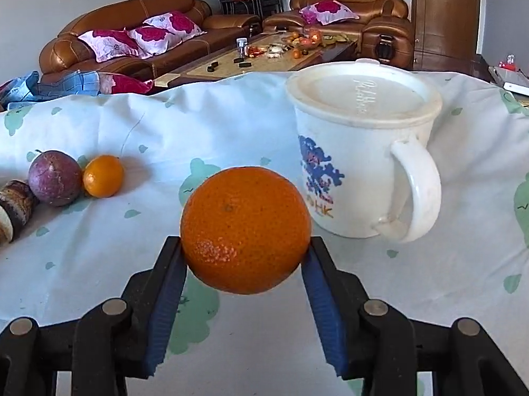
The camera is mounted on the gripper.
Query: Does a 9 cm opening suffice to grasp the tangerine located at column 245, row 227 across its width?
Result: Yes.
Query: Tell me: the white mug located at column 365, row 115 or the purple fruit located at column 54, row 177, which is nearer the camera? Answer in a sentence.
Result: Of the white mug located at column 365, row 115 and the purple fruit located at column 54, row 177, nearest the camera position is the white mug.
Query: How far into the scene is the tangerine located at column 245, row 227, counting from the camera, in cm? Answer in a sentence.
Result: In camera coordinates, the tangerine located at column 245, row 227 has a depth of 10.1 cm.
